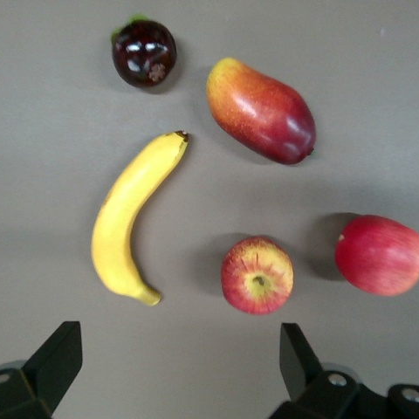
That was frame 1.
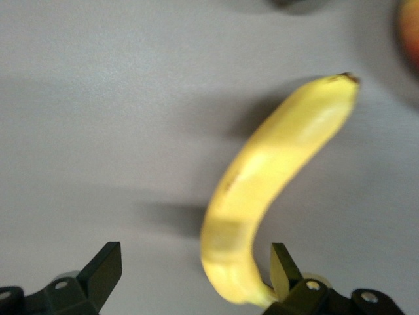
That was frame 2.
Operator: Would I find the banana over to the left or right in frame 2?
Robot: right
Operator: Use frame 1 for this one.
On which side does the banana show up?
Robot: left
